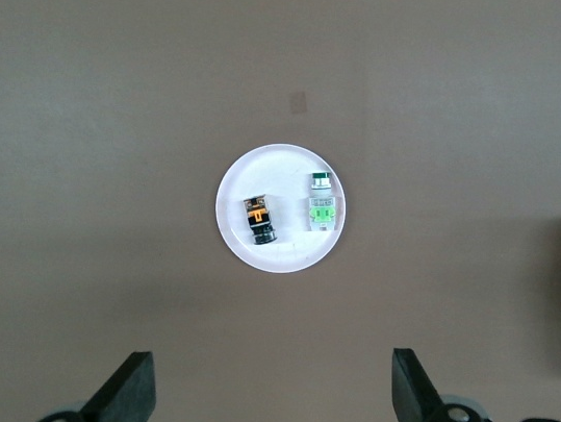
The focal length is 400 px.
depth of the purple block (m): Not in this picture.
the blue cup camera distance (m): Not in frame.
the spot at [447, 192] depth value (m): 0.578
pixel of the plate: [277, 173]
